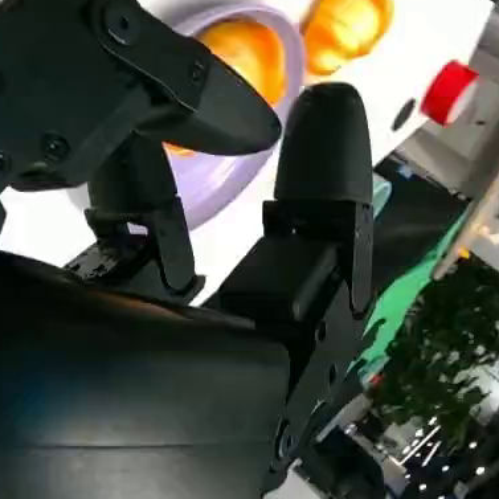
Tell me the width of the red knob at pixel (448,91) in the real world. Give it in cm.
9.4 centimeters
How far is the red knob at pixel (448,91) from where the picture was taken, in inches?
30.2 inches
